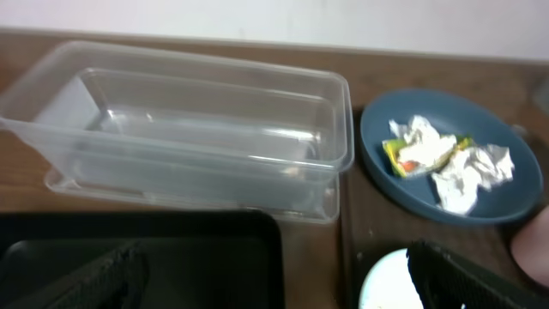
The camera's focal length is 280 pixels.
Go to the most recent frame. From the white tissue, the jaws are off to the left as seen in the photo.
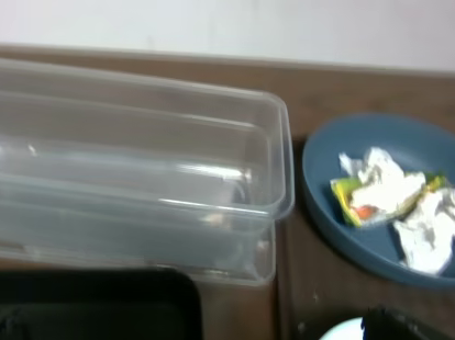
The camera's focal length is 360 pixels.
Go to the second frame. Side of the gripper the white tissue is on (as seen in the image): right
